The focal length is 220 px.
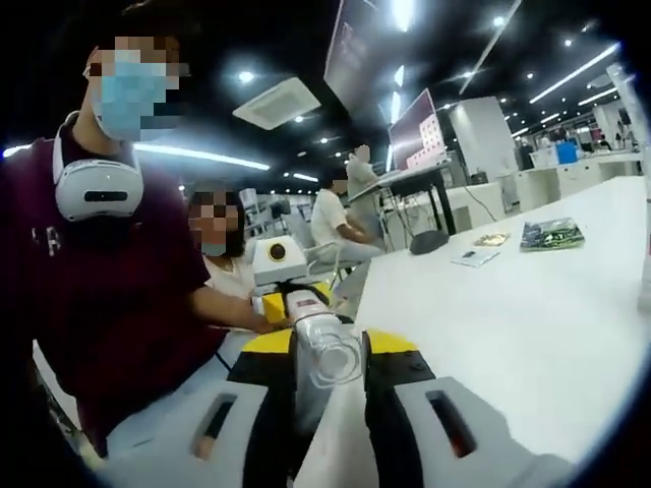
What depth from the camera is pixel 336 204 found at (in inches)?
70.25

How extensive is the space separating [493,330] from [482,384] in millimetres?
60

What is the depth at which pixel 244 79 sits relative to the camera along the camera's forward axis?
6.138 ft

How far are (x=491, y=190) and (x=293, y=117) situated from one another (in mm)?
2845

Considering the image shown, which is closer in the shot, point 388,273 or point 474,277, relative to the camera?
point 474,277

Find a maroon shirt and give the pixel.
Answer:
(112, 305)

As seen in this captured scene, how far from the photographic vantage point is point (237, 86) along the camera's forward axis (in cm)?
194.8

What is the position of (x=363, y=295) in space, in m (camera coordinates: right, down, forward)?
(0.050, 0.083, 0.307)

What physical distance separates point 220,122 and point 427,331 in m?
3.435

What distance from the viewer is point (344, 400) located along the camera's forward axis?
0.121 meters

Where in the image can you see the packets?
(551,234)

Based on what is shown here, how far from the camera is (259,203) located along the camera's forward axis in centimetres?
551.0

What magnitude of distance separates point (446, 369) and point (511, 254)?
0.234m

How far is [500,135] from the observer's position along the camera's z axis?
3.030 metres

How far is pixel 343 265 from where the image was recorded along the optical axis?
1.695 m

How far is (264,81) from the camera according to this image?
2.035m

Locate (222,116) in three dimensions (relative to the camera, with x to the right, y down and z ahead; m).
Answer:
(-1.524, -1.734, 2.410)

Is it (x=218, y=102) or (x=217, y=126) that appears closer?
(x=218, y=102)

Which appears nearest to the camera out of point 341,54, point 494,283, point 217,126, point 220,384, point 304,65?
point 220,384
